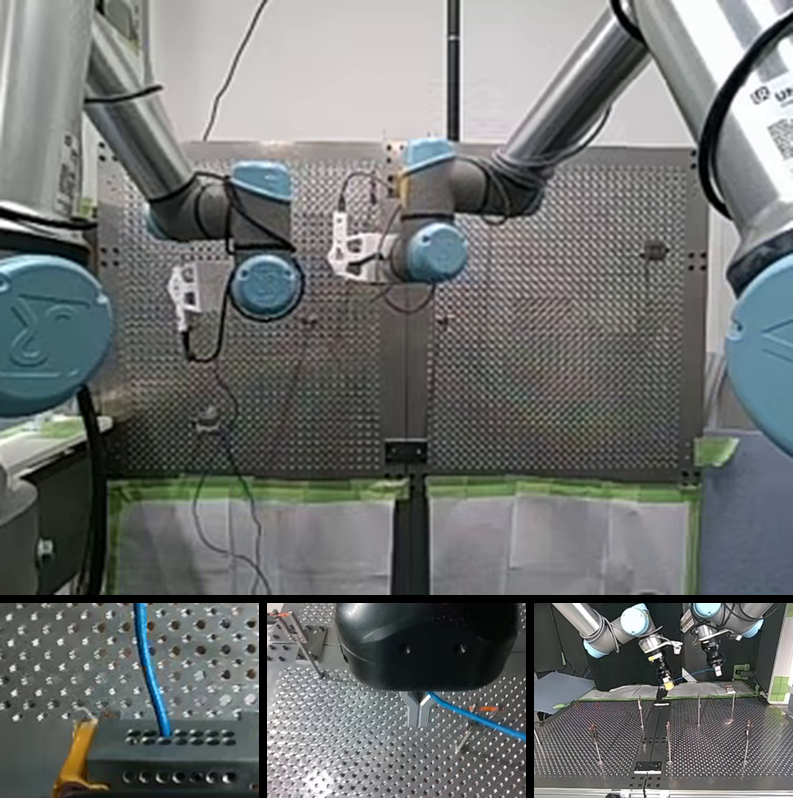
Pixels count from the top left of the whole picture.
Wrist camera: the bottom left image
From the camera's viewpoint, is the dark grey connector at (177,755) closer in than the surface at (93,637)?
Yes
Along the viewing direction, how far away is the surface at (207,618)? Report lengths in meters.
0.386 m
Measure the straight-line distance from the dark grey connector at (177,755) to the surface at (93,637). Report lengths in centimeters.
29.9 cm
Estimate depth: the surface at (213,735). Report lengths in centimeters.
11.6 cm
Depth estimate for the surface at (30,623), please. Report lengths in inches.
15.9 in
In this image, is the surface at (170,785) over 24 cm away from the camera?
No
